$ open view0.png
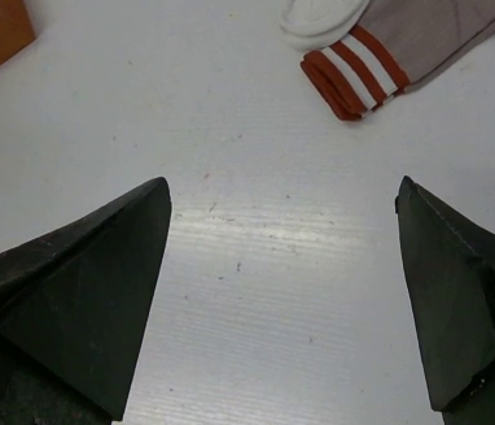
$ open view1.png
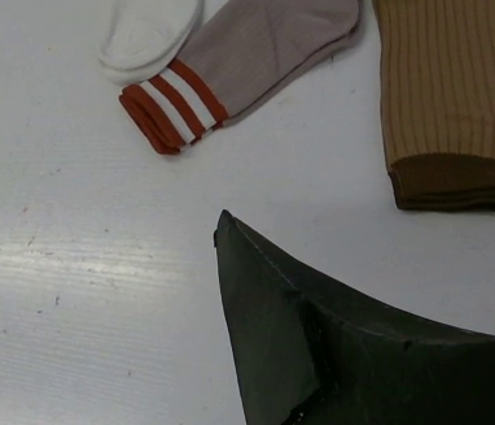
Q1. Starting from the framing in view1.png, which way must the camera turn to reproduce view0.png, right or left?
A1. left

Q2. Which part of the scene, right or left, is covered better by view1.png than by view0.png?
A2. right

